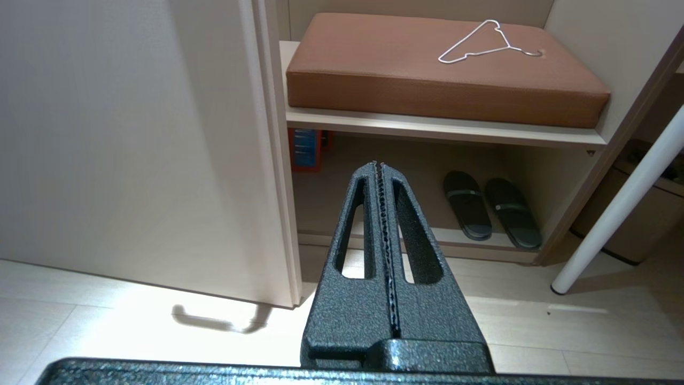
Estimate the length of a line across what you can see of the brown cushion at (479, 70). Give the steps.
Actual span ≈ 65.8 cm
Edges: (293, 57), (600, 79)
Span in pixels = √((600 − 293)² + (79 − 57)²) = 308 px
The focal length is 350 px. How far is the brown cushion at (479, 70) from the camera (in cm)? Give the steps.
Depth = focal length × actual span ÷ span in pixels = 350 × 65.8 ÷ 308 = 74.8 cm
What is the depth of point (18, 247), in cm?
91.7
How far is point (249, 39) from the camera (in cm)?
44.3
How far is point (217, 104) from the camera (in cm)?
51.8
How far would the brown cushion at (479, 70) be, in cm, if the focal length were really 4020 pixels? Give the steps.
Depth = focal length × actual span ÷ span in pixels = 4020 × 65.8 ÷ 308 = 858.8 cm
